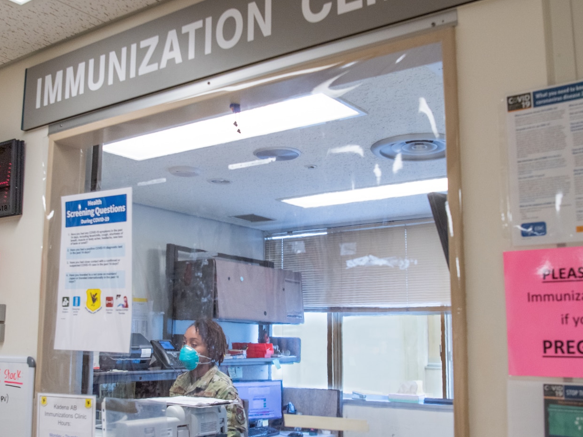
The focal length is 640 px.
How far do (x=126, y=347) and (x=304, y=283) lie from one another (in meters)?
0.74

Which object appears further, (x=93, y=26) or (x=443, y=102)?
(x=93, y=26)

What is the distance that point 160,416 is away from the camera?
2182 millimetres

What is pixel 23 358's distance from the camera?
6.84ft

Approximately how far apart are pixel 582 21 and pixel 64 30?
1612 millimetres

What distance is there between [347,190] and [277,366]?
2.35 feet

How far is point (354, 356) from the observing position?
226 cm

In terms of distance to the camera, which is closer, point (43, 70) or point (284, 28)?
point (284, 28)

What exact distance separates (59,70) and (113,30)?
0.26 m

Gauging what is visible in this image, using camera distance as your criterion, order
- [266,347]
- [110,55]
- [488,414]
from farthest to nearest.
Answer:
[266,347] > [110,55] > [488,414]

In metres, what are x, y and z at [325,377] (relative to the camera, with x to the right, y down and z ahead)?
(0.12, 0.55, 2.19)

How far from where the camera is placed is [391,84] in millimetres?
2026

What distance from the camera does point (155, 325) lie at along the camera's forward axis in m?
2.39

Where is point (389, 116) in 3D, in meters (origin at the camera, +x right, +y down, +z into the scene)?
(0.33, -0.34, 2.18)

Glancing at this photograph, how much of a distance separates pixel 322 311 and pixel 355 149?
0.63 meters

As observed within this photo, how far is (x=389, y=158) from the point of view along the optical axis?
221 cm

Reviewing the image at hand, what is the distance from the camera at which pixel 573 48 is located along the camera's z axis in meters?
1.28

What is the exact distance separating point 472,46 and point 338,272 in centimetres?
118

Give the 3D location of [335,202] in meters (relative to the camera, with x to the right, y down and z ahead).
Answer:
(0.17, -0.06, 2.51)

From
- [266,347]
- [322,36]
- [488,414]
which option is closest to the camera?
[488,414]

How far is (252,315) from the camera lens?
250 centimetres

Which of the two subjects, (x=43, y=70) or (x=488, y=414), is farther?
(x=43, y=70)

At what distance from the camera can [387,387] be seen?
7.02ft
